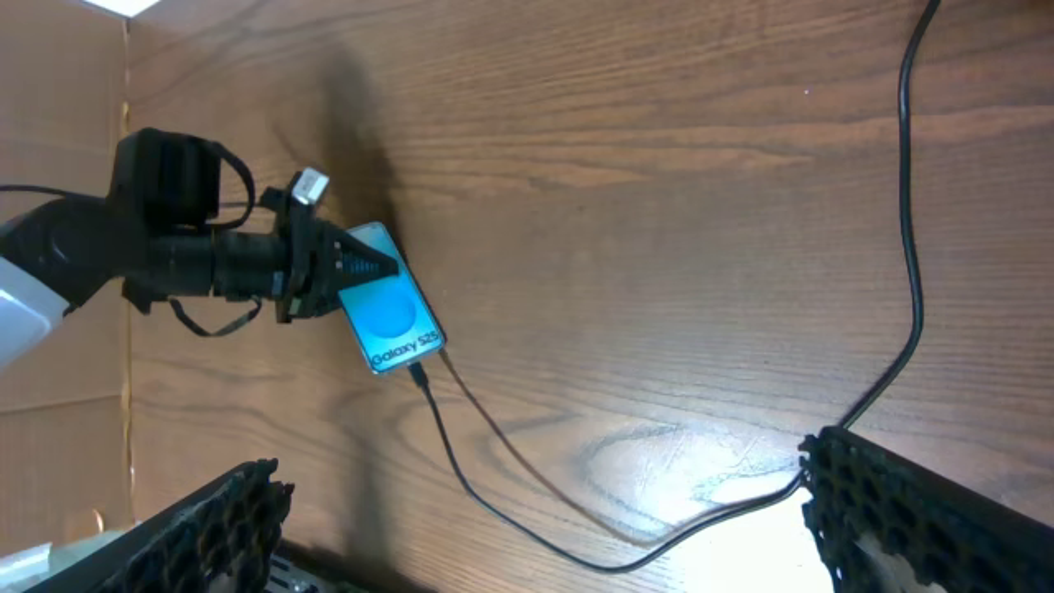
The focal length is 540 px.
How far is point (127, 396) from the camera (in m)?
0.859
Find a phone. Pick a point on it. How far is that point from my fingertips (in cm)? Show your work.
Where the fingertips would meet: at (521, 490), depth ≈ 9.5 cm
Phone: at (397, 330), depth ≈ 48.4 cm
Forward = object depth - fingertip depth = 48.4 - 9.5 = 38.9 cm
Right of the fingertips ≈ -11.2 cm
Down from the fingertips ≈ -0.2 cm
Straight-line distance = sqrt(forward^2 + right^2 + down^2) = sqrt(38.9^2 + (-11.2)^2 + (-0.2)^2) = 40.5 cm
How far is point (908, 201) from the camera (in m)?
0.310
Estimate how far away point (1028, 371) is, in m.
0.283
